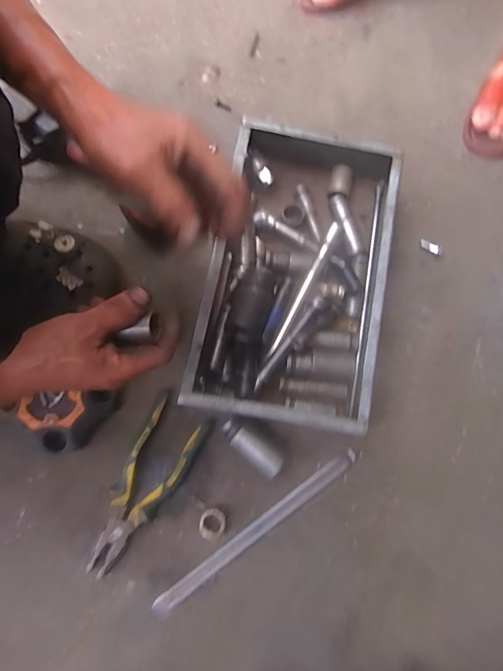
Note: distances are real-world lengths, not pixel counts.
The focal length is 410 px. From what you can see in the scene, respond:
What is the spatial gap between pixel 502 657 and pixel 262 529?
0.290 m

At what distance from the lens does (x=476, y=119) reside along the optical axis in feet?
1.830

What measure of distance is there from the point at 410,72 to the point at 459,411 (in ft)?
1.576

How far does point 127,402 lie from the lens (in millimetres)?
469

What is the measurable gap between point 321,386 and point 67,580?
349 mm

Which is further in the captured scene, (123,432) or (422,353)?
(422,353)

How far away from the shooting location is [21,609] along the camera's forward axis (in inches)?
17.35

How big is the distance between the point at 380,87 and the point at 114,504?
0.656 meters

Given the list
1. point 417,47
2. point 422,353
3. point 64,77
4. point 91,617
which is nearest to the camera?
point 64,77

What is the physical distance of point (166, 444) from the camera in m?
0.484

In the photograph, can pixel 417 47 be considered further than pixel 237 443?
Yes

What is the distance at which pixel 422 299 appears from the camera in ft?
1.736

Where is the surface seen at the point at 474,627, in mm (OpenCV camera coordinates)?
(245, 320, 444)

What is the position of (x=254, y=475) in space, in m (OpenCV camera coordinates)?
(0.003, 0.162, 0.471)

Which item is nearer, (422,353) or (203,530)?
(203,530)

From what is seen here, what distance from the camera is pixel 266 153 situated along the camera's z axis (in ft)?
1.741

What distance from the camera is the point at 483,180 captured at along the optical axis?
0.560 meters

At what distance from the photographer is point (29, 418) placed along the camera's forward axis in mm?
431

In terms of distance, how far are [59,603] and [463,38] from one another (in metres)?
0.893

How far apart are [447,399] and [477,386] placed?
41mm

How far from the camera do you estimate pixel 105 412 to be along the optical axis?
46.5 centimetres

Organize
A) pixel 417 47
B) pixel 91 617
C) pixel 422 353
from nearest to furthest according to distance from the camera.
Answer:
1. pixel 91 617
2. pixel 422 353
3. pixel 417 47

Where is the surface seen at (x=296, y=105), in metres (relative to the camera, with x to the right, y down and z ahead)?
(0.067, -0.341, 0.602)
